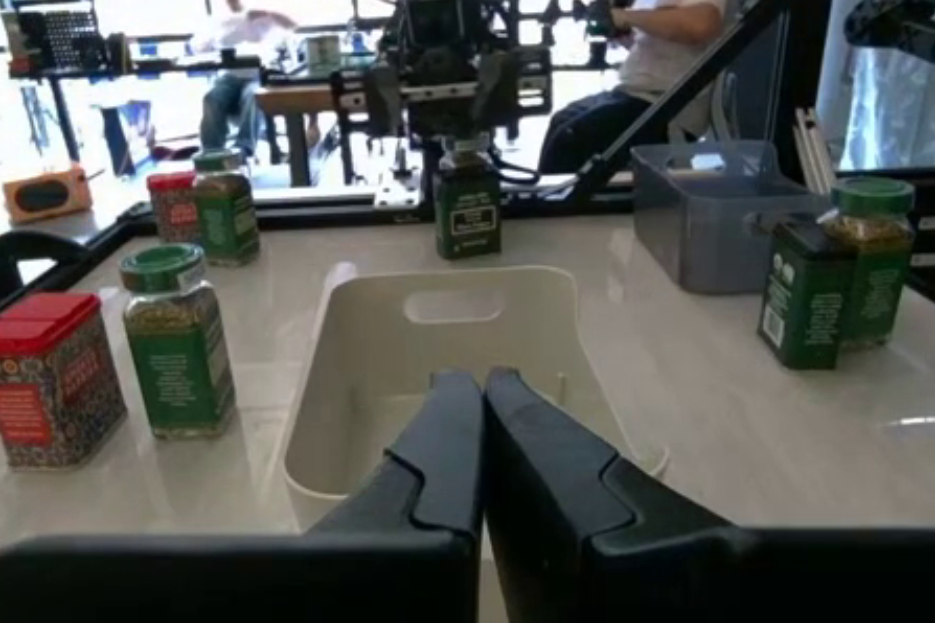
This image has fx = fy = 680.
Q1. After turning the image 90 degrees clockwise, is the black boxy spice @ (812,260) below or above the green-capped jar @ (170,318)?
A1. below

Q2. When the black boxy spice is pulled away from the green-capped jar, which side of the black boxy spice goes first, right or left?
A2. right

